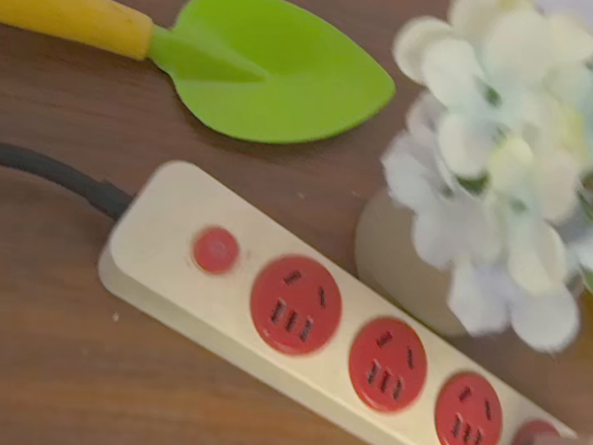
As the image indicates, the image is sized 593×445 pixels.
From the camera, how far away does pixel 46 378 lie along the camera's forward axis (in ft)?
0.73

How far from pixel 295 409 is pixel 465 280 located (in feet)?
0.35

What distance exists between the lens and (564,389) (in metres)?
0.32

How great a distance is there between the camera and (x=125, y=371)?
0.765ft

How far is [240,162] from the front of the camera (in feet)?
0.91

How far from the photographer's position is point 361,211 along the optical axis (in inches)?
11.45

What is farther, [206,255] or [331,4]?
[331,4]

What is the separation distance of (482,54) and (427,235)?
2.41 inches

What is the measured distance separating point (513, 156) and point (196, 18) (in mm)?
171

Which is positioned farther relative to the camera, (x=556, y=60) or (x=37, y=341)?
(x=37, y=341)

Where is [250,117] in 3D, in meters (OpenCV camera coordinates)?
(-0.018, -0.046, 0.273)

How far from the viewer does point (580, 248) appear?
170 millimetres

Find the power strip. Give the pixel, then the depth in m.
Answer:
(339, 348), 0.237 m

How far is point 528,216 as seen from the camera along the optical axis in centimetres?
17.0

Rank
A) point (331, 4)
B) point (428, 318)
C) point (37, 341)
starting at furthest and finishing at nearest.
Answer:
point (331, 4), point (428, 318), point (37, 341)

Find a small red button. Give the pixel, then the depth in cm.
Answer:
[217,249], 22.9 cm

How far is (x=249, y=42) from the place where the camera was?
28.7cm

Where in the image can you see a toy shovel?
(96, 33)

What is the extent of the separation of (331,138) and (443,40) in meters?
0.12

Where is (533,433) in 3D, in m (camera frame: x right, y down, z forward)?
(0.116, 0.097, 0.259)
